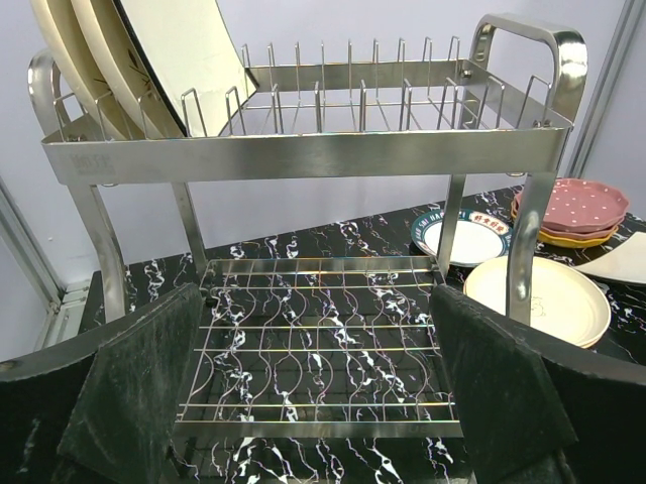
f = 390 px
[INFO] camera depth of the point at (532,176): 302mm
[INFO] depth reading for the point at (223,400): 513mm
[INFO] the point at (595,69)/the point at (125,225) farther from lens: The point at (595,69)
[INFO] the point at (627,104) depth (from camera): 838mm
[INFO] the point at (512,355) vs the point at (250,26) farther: The point at (250,26)
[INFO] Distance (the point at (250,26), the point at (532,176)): 497mm
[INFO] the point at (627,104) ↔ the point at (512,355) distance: 1021mm
